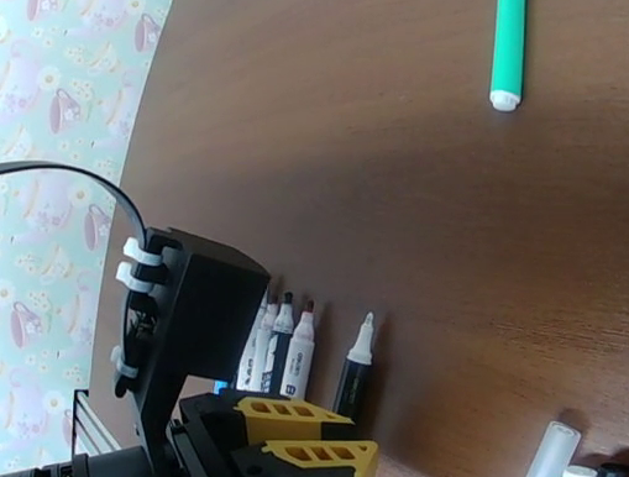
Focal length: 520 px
Pixel (225, 12): less than 30cm from camera? True or false? -> False.
Can you measure pixel (543, 190) to pixel (143, 265)? -> ~17cm.
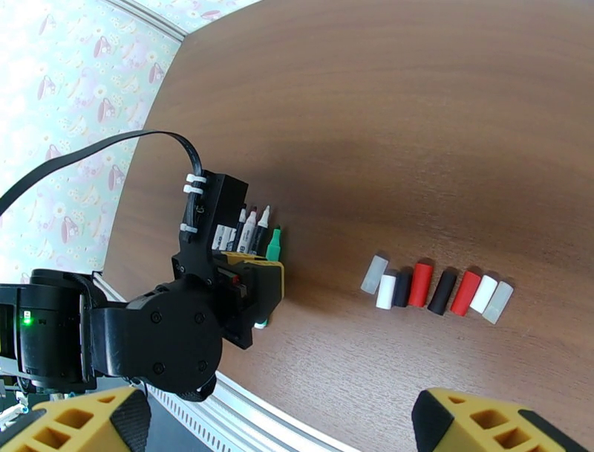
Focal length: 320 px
Pixel (502, 210): less than 15cm from camera? True or false? -> False.
Can you measure pixel (344, 314) to pixel (277, 302)? -> ~7cm.
